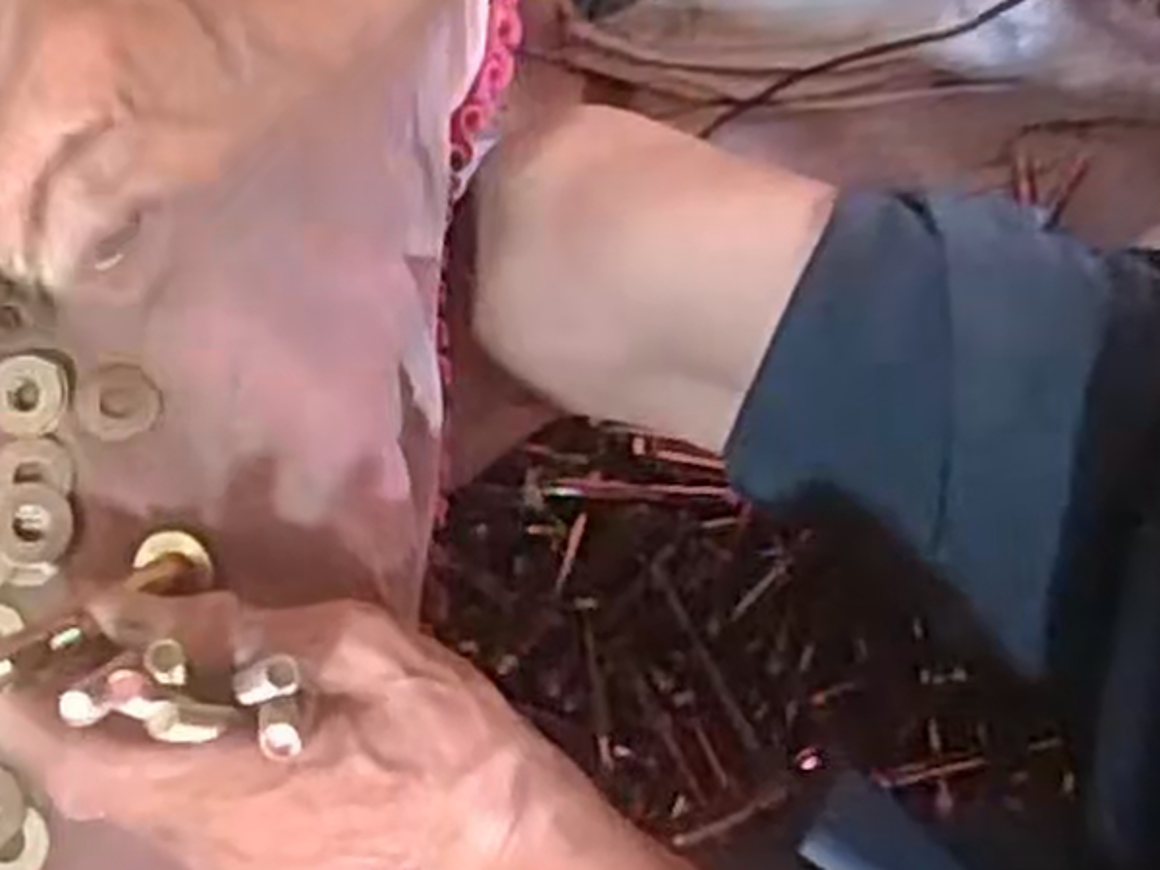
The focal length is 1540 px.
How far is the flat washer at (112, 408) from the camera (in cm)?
46.7
